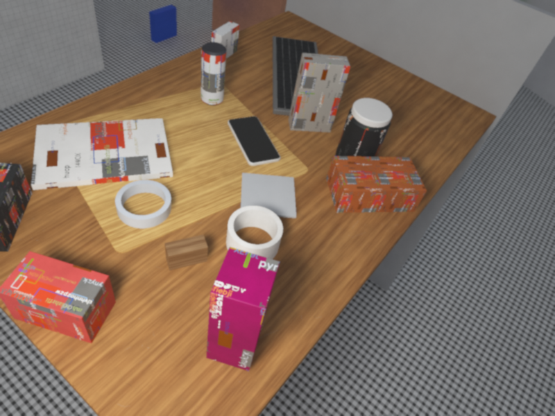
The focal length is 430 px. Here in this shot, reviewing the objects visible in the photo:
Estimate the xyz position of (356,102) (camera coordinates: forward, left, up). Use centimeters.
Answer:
(86.6, -15.9, 21.3)

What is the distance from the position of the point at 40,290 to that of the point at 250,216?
1.133ft

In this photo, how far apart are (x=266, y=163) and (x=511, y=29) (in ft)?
2.275

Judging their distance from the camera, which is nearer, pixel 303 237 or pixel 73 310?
pixel 73 310

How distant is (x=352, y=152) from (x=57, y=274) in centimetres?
58.6

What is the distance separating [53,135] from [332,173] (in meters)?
0.557

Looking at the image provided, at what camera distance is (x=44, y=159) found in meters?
0.803

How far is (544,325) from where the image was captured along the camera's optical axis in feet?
6.085

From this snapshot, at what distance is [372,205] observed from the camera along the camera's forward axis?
0.843m

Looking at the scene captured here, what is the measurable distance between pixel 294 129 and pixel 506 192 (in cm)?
188.0

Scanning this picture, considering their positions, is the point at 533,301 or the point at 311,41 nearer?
the point at 311,41

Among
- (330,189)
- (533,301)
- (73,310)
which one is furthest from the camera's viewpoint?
(533,301)

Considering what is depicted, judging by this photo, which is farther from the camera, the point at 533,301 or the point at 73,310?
the point at 533,301

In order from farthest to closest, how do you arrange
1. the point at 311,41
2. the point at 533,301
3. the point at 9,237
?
the point at 533,301, the point at 311,41, the point at 9,237

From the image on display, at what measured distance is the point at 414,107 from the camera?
1136mm

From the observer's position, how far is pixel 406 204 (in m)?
0.857

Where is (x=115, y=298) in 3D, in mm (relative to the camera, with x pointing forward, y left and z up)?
(658, 248, -139)

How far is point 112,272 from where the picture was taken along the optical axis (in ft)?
2.251

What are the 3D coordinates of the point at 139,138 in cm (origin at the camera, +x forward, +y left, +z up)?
(87.9, 28.3, 14.2)

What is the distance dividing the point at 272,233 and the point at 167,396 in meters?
0.315

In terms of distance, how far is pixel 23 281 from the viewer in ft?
1.876

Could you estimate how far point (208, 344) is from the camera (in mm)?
582

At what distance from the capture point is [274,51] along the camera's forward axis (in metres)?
1.192
